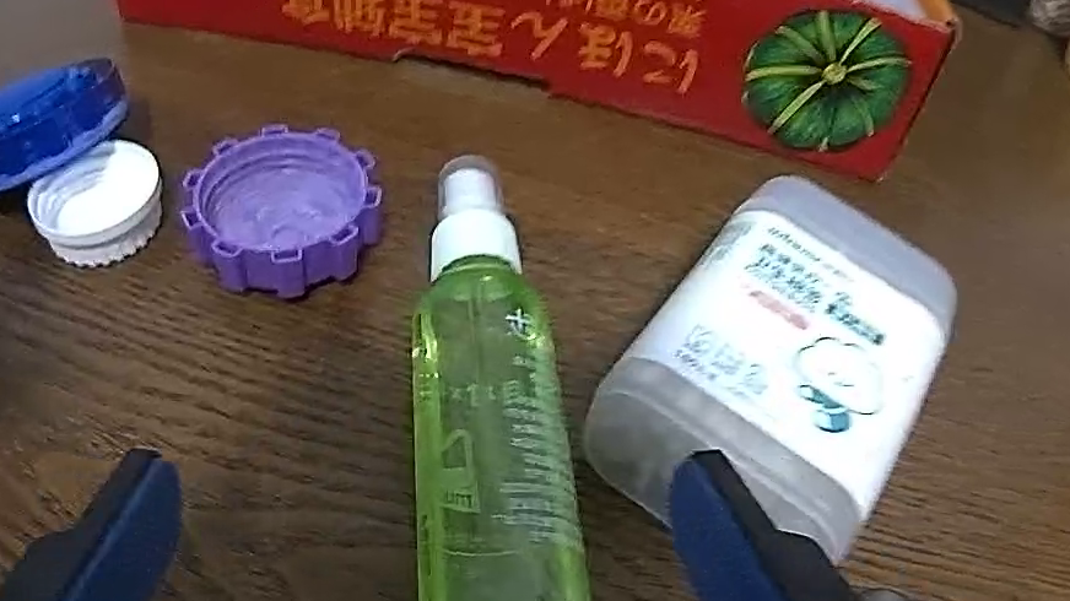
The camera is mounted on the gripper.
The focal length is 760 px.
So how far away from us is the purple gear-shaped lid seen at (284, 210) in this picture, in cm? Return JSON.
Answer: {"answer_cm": 20.4}
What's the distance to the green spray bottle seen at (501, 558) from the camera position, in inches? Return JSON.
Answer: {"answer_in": 4.9}
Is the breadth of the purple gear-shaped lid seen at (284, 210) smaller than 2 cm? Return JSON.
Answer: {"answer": false}
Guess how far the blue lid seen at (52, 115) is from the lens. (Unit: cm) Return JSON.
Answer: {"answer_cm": 20.6}
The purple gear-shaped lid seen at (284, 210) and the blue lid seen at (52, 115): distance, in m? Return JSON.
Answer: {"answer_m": 0.080}
